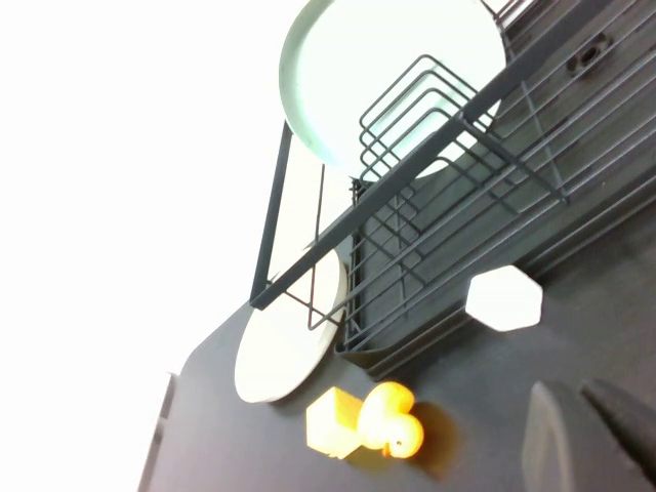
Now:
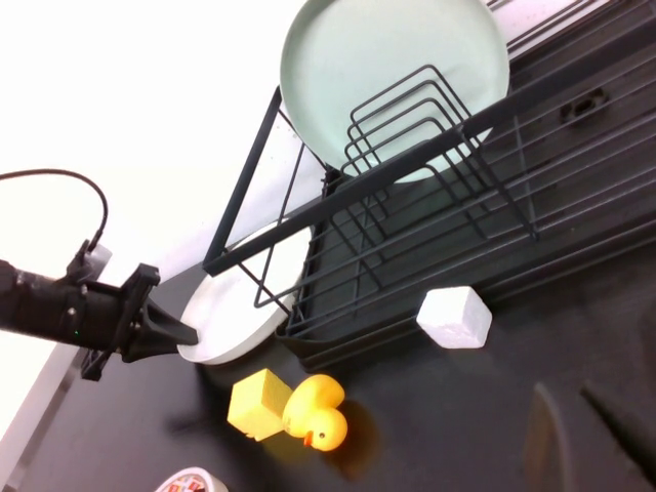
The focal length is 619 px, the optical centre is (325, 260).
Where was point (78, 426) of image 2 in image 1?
[174, 477]
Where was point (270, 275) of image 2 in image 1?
[315, 296]
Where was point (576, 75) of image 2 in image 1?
[564, 35]
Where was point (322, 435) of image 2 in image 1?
[399, 443]
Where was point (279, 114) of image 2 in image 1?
[292, 137]
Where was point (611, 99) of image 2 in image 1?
[615, 41]
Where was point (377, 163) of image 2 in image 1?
[396, 162]
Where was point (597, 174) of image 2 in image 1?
[615, 122]
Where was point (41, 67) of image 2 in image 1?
[64, 149]
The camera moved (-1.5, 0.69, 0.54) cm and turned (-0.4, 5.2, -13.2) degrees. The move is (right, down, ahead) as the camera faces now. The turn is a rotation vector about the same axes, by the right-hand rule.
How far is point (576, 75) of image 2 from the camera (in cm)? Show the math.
Match in image 1: (564, 35)
Lens distortion: small
Without the rotation = (564, 35) rotated by (0.4, -5.2, 13.2) degrees = (546, 90)
Parallax in x = 546 − 576 = -30 px
Pixels from centre = 546 − 325 = 221 px
Depth = (focal length × move right − pixels from centre × move ahead) ÷ parallax = (619 × (-1.5) − 221 × 0.54) ÷ (-30) = (-928.5 − 119.34) ÷ (-30) = -1047.84 ÷ (-30) = 34.9 cm
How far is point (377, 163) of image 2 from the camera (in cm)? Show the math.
Match in image 1: (396, 162)
Lens distortion: small
Without the rotation = (396, 162) rotated by (0.4, -5.2, 13.2) degrees = (361, 171)
Parallax in x = 361 − 377 = -16 px
Pixels from centre = 361 − 325 = 36 px
Depth = (focal length × move right − pixels from centre × move ahead) ÷ parallax = (619 × (-1.5) − 36 × 0.54) ÷ (-16) = (-928.5 − 19.44) ÷ (-16) = -947.94 ÷ (-16) = 59.2 cm
